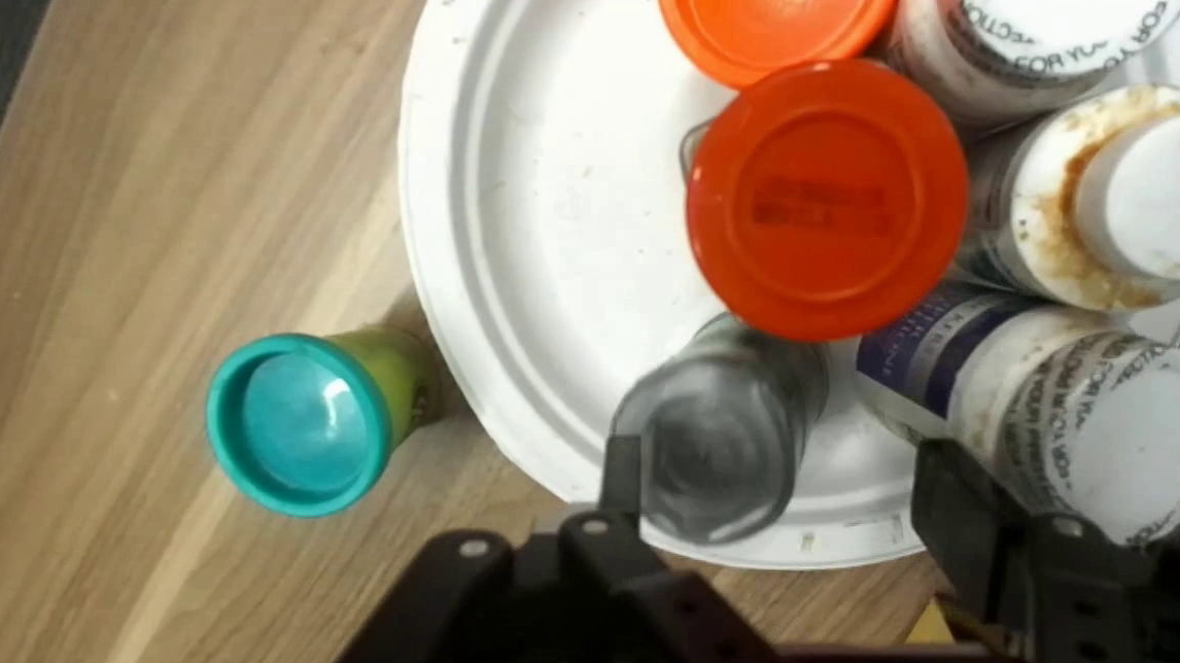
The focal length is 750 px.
The true width of the teal-lidded tub seen at (299,423) is 1.9 inches.
Of the red-capped spice bottle seen at (831,200) and the table seen at (115,308), the more distant from the viewpoint is the table.
The camera sees the grey-topped jar seen at (719,453) at a depth of 6.2 inches.
The camera sees the teal-lidded tub seen at (299,423) at a depth of 8.1 inches.
Of the white bottle seen at (1119,442) and the white plate seen at (543,174), the one in front from the camera's view is the white bottle.
The real-world length of the teal-lidded tub seen at (299,423) comes to approximately 2.7 inches.
